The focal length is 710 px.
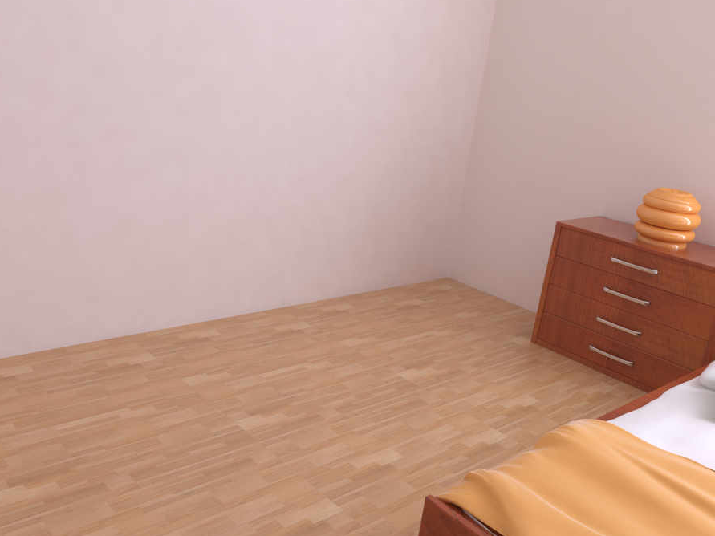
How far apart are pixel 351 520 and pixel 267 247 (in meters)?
1.64

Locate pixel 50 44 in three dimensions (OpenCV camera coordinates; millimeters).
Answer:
(-1073, -780, 2449)

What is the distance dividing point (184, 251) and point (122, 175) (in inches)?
18.0

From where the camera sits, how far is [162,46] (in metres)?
2.73

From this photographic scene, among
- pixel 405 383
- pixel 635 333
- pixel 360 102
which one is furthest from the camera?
pixel 360 102

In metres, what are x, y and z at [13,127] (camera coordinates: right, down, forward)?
(-1.20, -0.49, 2.45)

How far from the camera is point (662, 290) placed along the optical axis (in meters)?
3.07

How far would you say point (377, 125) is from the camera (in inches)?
143

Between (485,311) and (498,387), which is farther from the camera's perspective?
(485,311)

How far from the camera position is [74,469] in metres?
2.07

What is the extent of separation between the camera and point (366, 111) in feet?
11.7

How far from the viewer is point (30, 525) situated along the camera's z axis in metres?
1.82

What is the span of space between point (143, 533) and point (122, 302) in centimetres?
129

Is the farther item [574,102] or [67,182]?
[574,102]

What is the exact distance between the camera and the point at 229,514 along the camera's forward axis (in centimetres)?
198

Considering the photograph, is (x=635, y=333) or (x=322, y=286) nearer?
(x=635, y=333)

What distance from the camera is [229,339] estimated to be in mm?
3118

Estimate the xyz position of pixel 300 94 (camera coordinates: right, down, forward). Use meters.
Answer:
(-0.26, -0.80, 3.25)

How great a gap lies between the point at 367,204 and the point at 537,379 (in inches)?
50.0

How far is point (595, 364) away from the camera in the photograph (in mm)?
3331

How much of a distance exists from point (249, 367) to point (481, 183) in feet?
6.47

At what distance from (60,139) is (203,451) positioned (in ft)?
4.11

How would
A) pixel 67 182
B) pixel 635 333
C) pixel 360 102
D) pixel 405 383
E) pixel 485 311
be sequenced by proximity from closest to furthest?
pixel 67 182, pixel 405 383, pixel 635 333, pixel 360 102, pixel 485 311
